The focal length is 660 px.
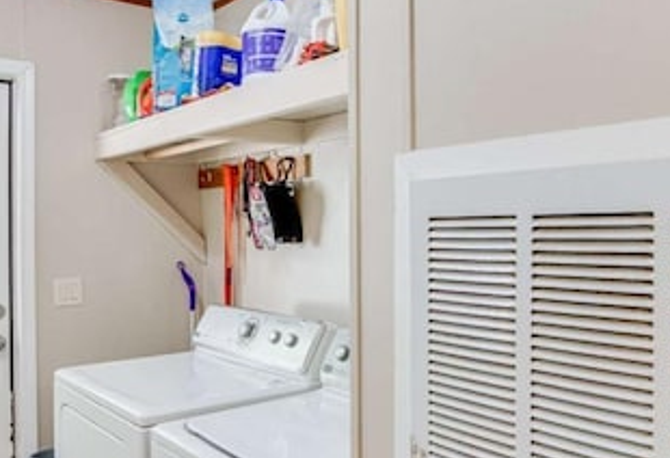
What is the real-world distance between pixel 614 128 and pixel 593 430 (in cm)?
32

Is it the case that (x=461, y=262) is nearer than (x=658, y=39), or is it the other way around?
(x=658, y=39)

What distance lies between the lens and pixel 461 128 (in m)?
0.86

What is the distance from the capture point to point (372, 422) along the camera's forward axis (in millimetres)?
1044

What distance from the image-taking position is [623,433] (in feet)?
2.20

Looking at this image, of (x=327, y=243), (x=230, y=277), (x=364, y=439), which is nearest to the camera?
(x=364, y=439)

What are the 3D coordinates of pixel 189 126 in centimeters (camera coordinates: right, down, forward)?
(-47, -33, 208)

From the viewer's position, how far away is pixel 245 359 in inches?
90.5

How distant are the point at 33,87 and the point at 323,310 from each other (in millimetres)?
1486

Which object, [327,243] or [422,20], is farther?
[327,243]

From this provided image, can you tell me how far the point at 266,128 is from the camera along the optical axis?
6.84ft

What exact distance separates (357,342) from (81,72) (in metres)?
2.21

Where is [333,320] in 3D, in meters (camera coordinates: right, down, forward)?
(0.00, 0.32, 2.32)

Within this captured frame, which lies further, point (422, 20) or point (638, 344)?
point (422, 20)

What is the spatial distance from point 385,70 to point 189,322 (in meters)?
2.27

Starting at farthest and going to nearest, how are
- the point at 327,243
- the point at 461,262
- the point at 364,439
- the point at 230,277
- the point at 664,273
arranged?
the point at 230,277 → the point at 327,243 → the point at 364,439 → the point at 461,262 → the point at 664,273

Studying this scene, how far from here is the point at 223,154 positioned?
9.19 feet

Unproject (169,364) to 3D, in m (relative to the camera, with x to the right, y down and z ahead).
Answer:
(-0.59, 0.48, 2.37)

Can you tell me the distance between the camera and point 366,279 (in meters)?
1.05

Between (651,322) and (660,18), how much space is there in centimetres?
30

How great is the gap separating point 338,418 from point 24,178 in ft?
5.51

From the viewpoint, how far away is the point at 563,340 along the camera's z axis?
2.38 ft

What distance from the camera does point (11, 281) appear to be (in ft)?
8.65
